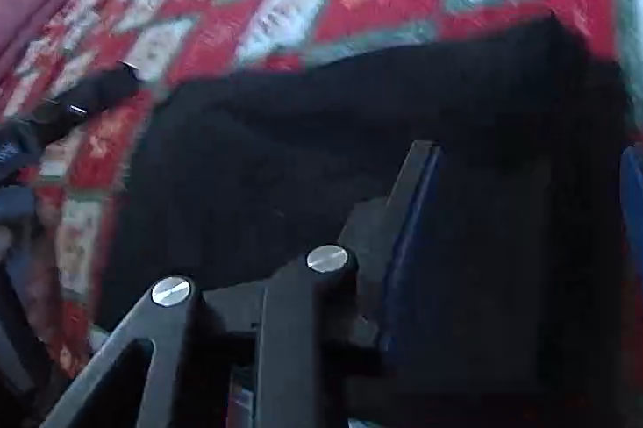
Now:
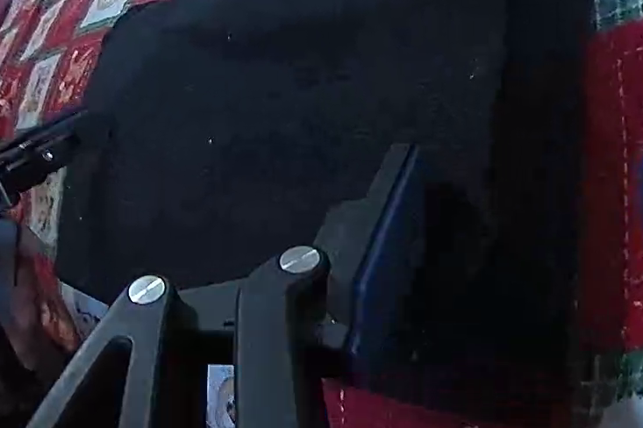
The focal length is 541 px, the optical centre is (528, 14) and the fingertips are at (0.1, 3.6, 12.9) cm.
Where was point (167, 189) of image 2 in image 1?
[213, 252]
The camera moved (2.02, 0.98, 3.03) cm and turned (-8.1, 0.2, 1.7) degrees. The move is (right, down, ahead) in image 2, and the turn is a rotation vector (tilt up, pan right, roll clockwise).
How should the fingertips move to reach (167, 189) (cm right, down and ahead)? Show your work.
In image 1: (213, 252)
Lens distortion: too large to triangulate
Estimated depth ≈ 16.2 cm
Right of the camera ≈ -13.6 cm
Down from the camera ≈ 6.6 cm
From the fingertips = (right, down, depth) - fingertips = (-13.6, 6.6, 16.2) - (0.1, 3.6, 12.9) = (-13.7, 3.0, 3.3) cm
Between the fingers? no
